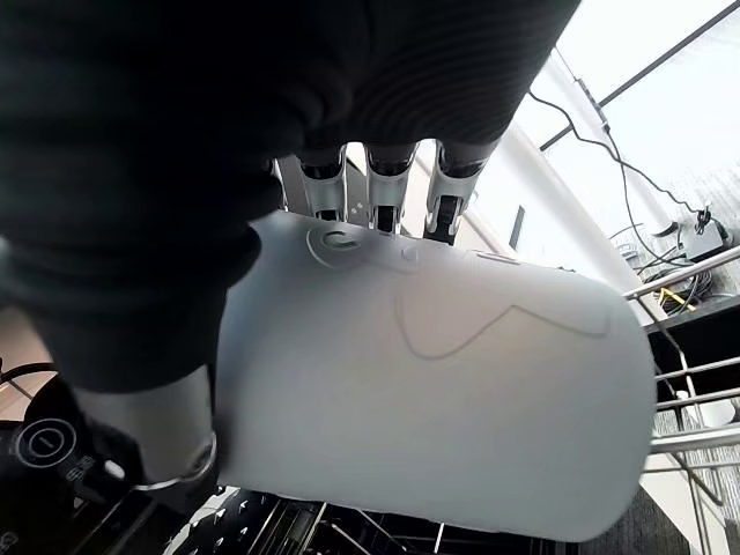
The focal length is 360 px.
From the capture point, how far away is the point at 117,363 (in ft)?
0.19

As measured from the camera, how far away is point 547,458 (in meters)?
0.09

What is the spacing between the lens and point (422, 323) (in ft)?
0.31

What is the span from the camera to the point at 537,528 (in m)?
0.10

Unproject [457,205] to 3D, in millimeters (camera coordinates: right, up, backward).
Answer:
(41, 36, -143)

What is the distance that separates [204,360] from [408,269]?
0.06m

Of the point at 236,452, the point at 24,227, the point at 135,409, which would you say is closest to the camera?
the point at 24,227

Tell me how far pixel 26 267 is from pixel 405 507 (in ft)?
0.32

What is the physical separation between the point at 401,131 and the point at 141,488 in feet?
0.32

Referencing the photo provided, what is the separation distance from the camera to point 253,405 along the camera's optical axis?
0.289 ft

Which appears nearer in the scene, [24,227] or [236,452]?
[24,227]

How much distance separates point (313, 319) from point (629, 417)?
0.277ft

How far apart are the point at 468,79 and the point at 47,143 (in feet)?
0.21

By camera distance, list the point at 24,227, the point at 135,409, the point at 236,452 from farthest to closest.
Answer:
1. the point at 236,452
2. the point at 135,409
3. the point at 24,227

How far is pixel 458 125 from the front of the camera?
81 mm

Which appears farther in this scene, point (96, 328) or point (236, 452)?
point (236, 452)

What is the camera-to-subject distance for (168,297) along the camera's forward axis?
2.20 inches

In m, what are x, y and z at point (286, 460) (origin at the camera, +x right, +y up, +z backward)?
(-0.016, -0.041, -0.091)

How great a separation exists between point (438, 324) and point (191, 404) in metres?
0.06

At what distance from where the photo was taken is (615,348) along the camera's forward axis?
99 millimetres

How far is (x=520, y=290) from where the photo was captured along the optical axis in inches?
4.17

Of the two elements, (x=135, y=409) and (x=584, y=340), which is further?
(x=584, y=340)

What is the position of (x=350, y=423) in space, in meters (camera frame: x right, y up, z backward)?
(0.000, -0.031, -0.089)
